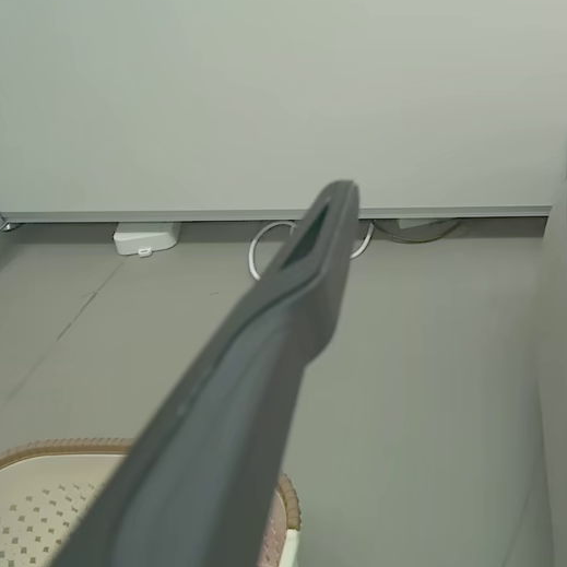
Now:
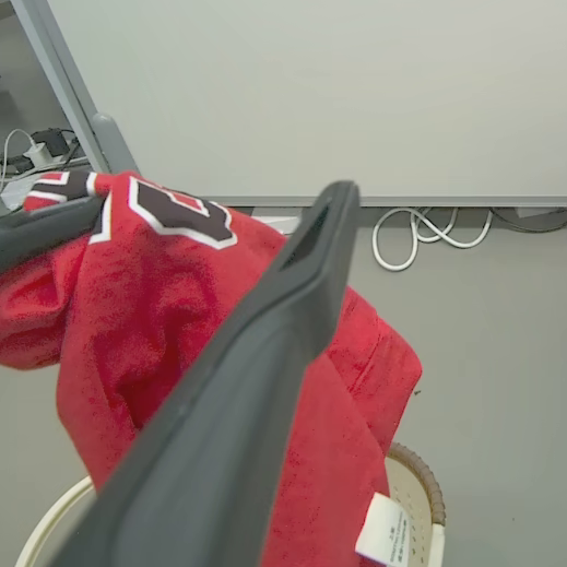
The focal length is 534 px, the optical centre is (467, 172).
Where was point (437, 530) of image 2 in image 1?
[291, 534]
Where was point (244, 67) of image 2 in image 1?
[105, 74]
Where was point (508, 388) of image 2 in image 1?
[381, 396]
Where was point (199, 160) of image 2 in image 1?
[54, 172]
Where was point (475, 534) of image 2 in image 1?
[343, 541]
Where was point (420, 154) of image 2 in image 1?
[297, 166]
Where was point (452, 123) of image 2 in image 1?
[330, 136]
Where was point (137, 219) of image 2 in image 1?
moved
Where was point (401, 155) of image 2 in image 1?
[278, 168]
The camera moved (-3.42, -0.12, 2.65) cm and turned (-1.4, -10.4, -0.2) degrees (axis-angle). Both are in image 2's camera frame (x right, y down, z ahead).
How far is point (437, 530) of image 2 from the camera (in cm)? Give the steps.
In image 1: (291, 534)
Lens distortion: too large to triangulate
Depth ≈ 36.3 cm
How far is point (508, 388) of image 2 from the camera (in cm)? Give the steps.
In image 1: (381, 396)
Lens distortion: small
Corrected for the turn = (381, 396) rotated by (1.4, 10.4, 0.2) degrees = (478, 378)
Disparity in x = 478 - 508 = -30 px
Pixels from centre = 478 - 467 = 11 px
Depth = (focal length * move right - pixels from centre * move ahead) / disparity = (534 * (-3.42) - 11 * 2.65) / (-30) = (-1826.28 - 29.15) / (-30) = -1855.43 / (-30) = 61.8 cm
